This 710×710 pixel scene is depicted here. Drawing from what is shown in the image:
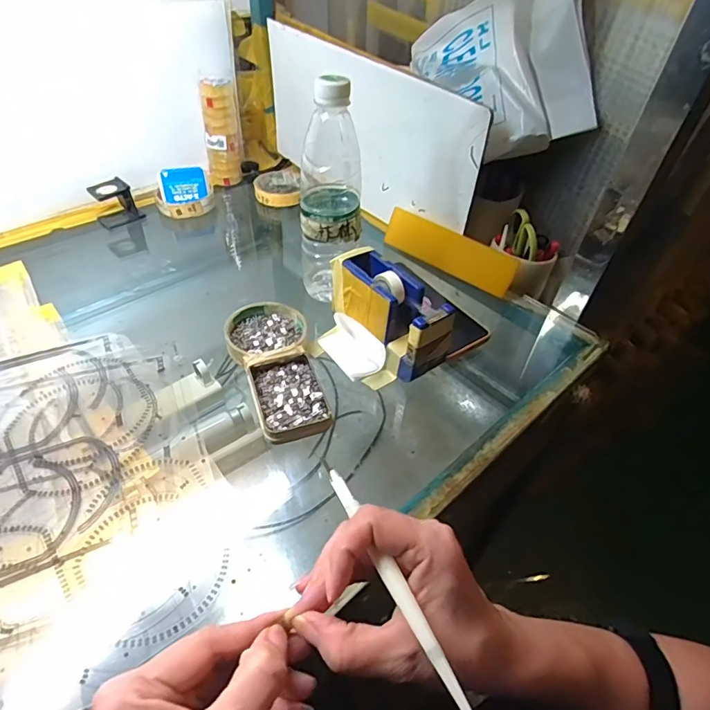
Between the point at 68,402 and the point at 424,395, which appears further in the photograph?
the point at 424,395

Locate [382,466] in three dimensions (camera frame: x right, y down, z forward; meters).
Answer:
(0.036, 0.145, 0.601)

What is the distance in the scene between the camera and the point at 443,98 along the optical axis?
21.04 inches

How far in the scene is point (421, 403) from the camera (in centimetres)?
66.3

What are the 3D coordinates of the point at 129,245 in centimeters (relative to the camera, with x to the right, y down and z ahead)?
(-34.8, -16.9, 71.1)

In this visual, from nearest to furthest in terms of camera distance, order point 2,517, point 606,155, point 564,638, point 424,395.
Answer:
point 564,638 < point 2,517 < point 606,155 < point 424,395

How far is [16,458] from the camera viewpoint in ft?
1.207

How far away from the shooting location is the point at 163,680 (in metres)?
0.199

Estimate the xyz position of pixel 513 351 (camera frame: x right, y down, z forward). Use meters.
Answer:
(0.253, -0.006, 0.737)

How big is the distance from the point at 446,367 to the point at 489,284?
6.60 inches

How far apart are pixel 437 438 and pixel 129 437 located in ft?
1.283

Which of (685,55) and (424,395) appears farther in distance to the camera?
(424,395)

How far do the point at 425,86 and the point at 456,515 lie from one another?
0.970m

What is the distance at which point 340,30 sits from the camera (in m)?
0.843

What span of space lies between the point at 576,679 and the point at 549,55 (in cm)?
58.1

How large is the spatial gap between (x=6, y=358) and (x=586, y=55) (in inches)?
26.76

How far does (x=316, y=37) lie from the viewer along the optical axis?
64.6 cm

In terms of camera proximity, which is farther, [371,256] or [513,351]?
[513,351]

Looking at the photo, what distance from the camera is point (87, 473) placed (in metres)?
0.359

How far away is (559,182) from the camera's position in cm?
60.0

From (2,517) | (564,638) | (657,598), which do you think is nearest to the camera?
(564,638)

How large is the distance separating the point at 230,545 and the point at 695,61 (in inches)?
20.51

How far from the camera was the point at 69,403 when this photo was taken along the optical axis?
408 millimetres
